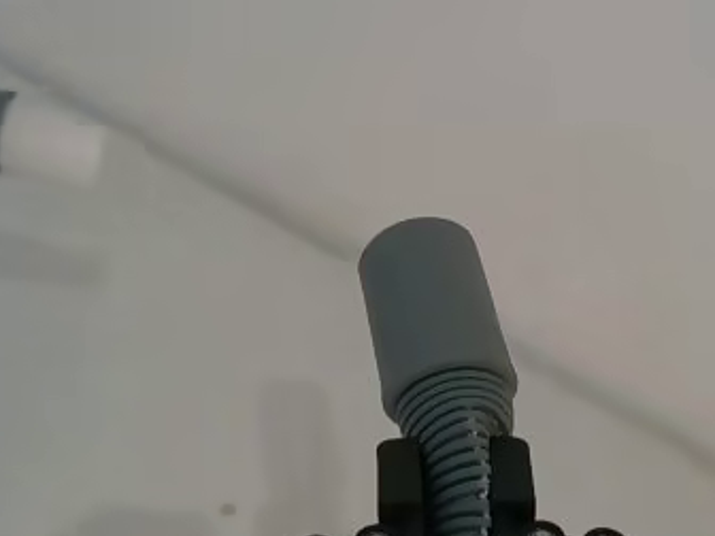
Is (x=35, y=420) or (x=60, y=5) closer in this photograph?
(x=35, y=420)

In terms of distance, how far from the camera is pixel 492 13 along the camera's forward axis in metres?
0.363

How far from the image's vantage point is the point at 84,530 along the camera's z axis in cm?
25.0

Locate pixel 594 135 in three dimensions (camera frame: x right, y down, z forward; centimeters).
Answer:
(10.1, -5.6, 35.8)

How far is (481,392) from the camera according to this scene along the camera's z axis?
0.551 ft

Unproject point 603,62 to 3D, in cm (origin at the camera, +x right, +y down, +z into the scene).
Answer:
(10.1, -8.4, 34.6)

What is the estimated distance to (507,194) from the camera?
1.274ft

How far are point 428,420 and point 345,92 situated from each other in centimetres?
27.1

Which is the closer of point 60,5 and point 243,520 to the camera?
point 243,520

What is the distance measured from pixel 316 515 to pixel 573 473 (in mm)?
113

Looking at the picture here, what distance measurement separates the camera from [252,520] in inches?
10.33

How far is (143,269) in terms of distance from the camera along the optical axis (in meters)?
0.338

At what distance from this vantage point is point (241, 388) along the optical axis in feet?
0.990

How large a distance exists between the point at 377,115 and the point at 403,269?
235 mm

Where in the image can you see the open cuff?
[430, 300]

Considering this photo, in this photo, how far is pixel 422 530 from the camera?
0.496ft

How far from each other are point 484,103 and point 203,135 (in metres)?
0.148

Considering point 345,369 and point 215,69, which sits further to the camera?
point 215,69
